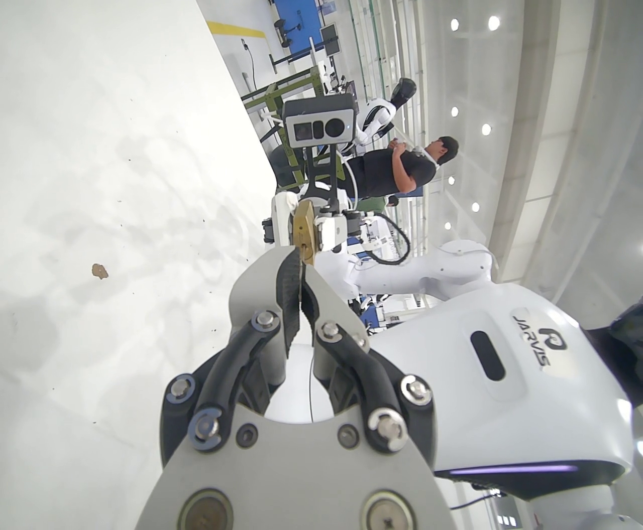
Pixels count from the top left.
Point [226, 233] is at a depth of 16 inches.
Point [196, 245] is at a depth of 13 inches.
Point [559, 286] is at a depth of 133 inches.
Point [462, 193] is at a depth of 186 inches.
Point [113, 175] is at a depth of 9 inches.
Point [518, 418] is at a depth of 10 inches.
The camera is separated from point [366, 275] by 23 inches.
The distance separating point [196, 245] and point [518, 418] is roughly 18 inches.
